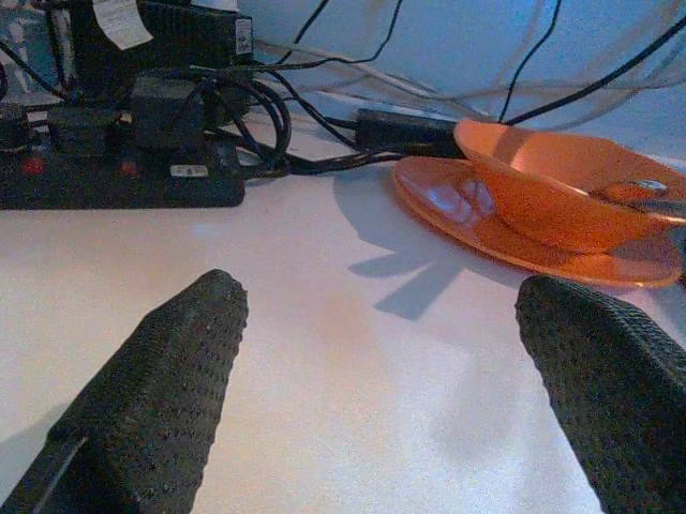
(1) What is the depth value of the bowl near (557, 191) (millimetres)? Number only.
Solution: 251
(2) Tell me how far into the scene the orange plate near (461, 211) sits, measured from the camera. Measure in millimetres. Number only.
Solution: 346
(3) Order the spot at pixel (138, 33) and the spot at pixel (307, 274) by distance to the camera: which is closest?
Solution: spot at pixel (307, 274)
(4) Give me the depth of the spot at pixel (325, 189). Measure in millimetres. Number only.
Solution: 364
(5) Need to know the nearer one: the spot at pixel (242, 147) or the spot at pixel (339, 306).
Solution: spot at pixel (339, 306)
(6) From this vantage point, how far off is the spot at pixel (494, 124) (millimetres)? Number only.
Solution: 385
